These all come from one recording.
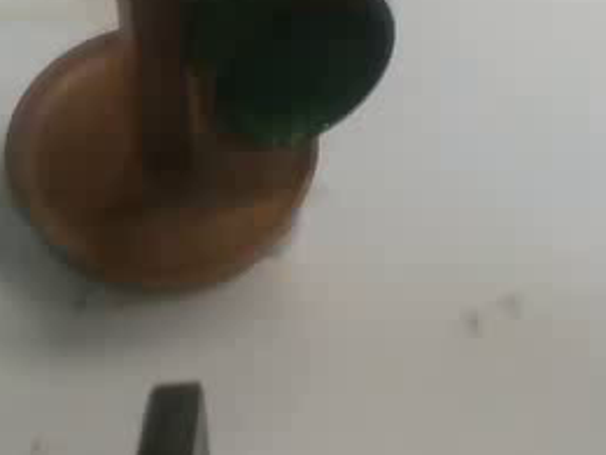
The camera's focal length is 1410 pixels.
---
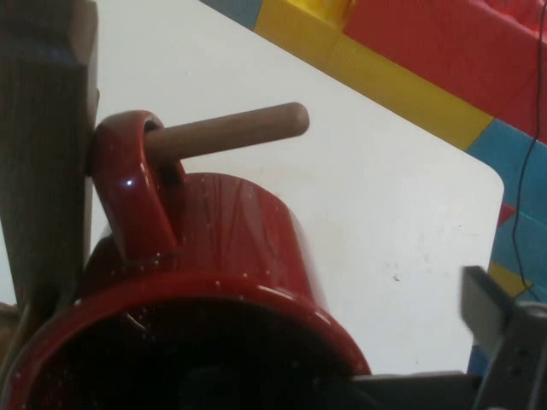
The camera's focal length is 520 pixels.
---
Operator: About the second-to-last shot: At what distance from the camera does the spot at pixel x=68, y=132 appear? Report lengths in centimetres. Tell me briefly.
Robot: The spot at pixel x=68, y=132 sits 67.2 cm from the camera.
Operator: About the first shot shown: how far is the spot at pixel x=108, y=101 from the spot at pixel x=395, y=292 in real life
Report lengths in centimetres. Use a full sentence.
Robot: distance from the spot at pixel x=395, y=292 to the spot at pixel x=108, y=101 is roughly 16.8 cm
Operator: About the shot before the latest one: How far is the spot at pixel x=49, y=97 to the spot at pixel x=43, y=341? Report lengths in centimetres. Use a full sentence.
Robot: The real-world distance between the spot at pixel x=49, y=97 and the spot at pixel x=43, y=341 is approximately 12.3 cm.
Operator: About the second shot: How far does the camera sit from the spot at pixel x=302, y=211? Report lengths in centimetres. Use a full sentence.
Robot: From the lens, the spot at pixel x=302, y=211 is about 51.4 cm away.
